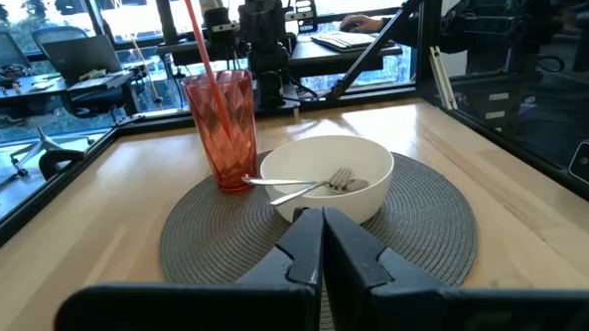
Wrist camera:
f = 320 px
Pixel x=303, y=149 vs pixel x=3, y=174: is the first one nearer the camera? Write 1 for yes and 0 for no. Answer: 1
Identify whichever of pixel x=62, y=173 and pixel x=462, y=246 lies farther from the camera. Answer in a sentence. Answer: Out of pixel x=62, y=173 and pixel x=462, y=246, the one further from the camera is pixel x=62, y=173.
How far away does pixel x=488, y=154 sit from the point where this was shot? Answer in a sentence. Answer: The distance from the camera to pixel x=488, y=154 comes out to 49.1 cm.
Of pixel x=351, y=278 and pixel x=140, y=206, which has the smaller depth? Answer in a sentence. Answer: When pixel x=351, y=278 and pixel x=140, y=206 are compared by distance to the camera, the closer is pixel x=351, y=278.
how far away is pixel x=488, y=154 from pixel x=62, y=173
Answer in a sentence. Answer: The Euclidean distance from pixel x=62, y=173 to pixel x=488, y=154 measures 69.9 cm.
